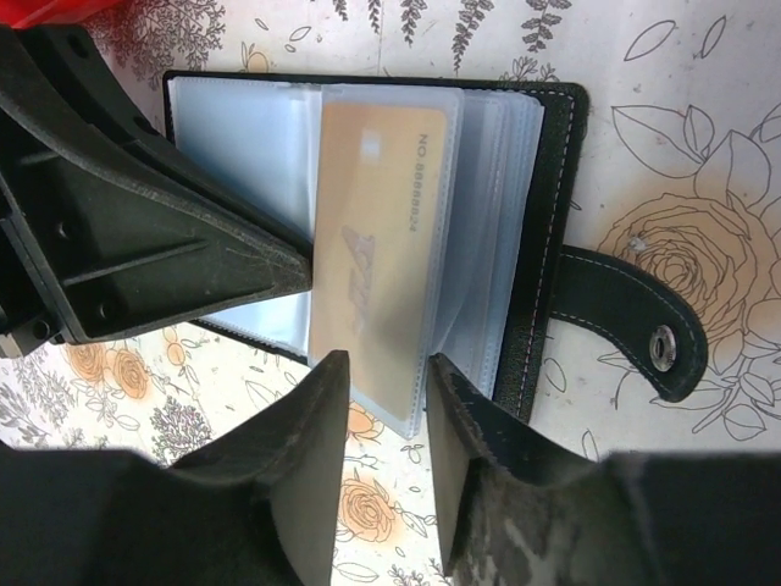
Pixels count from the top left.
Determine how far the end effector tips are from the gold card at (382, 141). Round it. approx 6 cm
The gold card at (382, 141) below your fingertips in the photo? no
